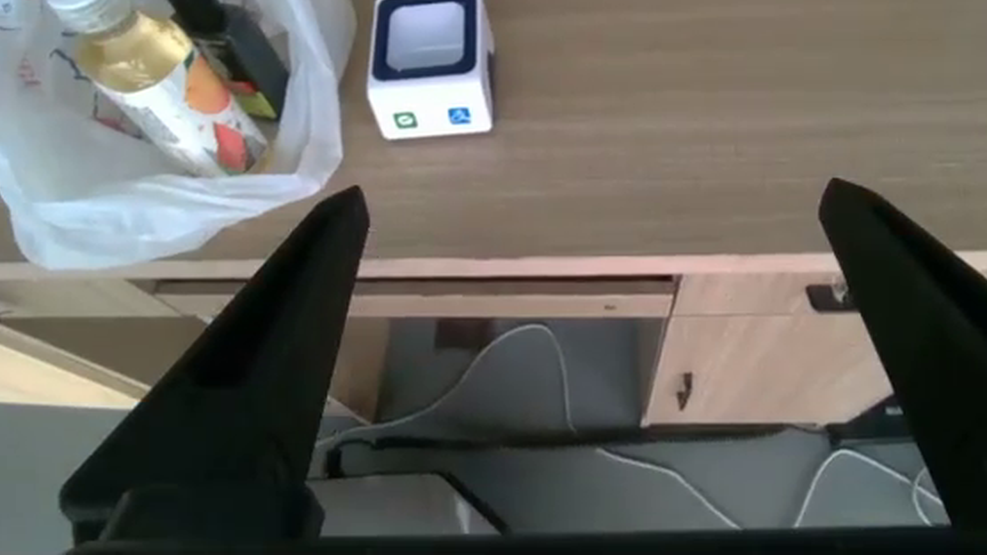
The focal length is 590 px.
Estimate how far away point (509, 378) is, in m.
1.121
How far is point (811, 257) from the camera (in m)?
0.422
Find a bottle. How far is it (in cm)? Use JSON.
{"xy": [139, 57], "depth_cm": 37.6}
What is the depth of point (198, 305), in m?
0.587
